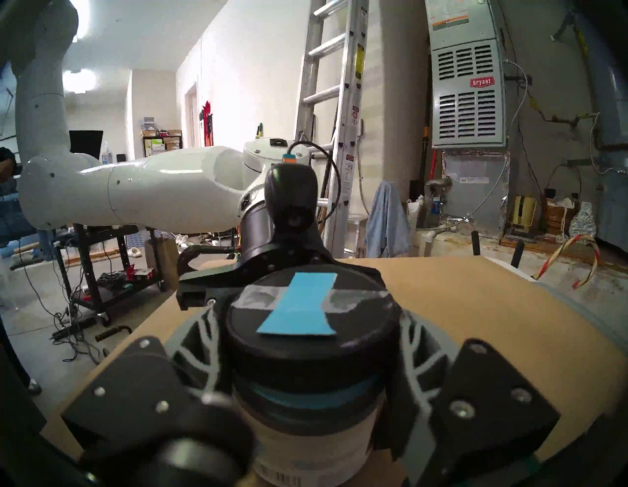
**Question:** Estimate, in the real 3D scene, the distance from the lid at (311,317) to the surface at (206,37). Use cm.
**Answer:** 472 centimetres

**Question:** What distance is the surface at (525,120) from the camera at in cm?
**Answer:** 127 centimetres

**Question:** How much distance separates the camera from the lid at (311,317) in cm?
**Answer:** 9 centimetres

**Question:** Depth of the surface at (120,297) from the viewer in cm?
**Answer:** 150 centimetres

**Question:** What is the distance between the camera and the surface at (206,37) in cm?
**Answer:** 319 centimetres

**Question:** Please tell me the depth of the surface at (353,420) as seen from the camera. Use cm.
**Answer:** 8 centimetres

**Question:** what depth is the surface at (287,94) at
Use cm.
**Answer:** 206 centimetres

